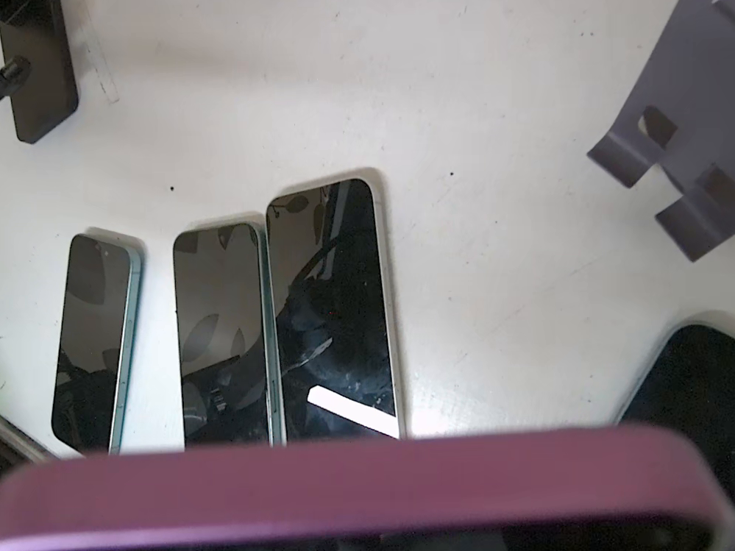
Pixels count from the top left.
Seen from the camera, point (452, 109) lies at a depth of 0.244 metres.
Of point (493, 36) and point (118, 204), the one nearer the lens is point (493, 36).
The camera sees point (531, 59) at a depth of 0.229 metres.
